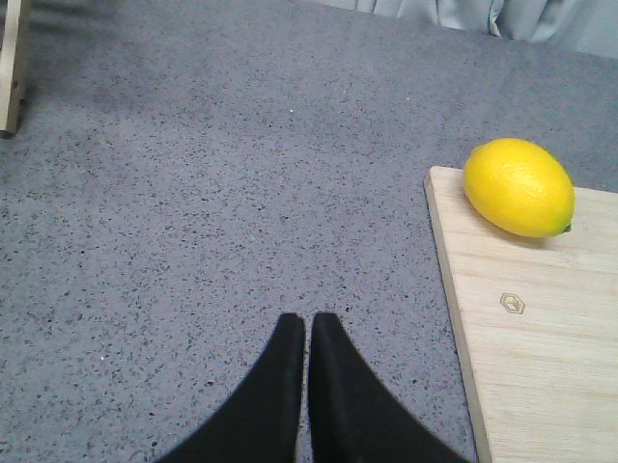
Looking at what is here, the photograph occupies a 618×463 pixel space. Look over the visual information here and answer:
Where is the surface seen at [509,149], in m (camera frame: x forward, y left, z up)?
(0.358, -0.149, 0.047)

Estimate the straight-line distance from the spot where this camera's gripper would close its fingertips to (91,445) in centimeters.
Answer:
19.6

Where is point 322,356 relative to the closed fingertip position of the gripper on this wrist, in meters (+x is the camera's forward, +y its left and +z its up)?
(-0.024, -0.003, 0.005)

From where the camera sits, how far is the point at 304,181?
411 mm

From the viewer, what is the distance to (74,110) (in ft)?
1.390

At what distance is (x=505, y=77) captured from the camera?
599 millimetres

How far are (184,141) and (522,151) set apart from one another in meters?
0.276

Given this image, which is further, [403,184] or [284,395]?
[403,184]

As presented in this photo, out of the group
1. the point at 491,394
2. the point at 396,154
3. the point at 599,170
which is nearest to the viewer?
the point at 491,394

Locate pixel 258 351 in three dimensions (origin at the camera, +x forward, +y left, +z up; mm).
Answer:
(299, 32, -88)

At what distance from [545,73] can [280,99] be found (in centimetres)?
36.8

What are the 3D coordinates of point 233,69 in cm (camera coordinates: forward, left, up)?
(50.8, 8.1, 15.1)

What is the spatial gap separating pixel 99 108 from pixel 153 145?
68 millimetres

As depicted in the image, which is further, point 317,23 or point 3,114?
point 317,23

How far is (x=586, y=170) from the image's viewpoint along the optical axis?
1.617 feet

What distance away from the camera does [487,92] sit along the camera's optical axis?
56.8 centimetres

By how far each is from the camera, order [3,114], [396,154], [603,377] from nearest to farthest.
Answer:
[603,377] → [3,114] → [396,154]

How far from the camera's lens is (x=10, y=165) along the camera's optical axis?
0.369 m

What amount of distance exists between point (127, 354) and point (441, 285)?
0.729ft

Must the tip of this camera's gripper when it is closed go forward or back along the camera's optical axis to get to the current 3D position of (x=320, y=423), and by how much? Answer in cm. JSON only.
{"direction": "back", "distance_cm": 2.7}

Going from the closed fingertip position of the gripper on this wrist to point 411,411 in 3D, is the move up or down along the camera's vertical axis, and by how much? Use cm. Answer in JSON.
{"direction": "down", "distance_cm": 8.8}

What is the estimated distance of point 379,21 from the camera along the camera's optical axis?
646 mm

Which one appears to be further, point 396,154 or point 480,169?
point 396,154

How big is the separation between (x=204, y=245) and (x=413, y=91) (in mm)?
319

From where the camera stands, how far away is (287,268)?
346 mm

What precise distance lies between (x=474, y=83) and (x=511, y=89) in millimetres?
46

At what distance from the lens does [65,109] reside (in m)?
0.422
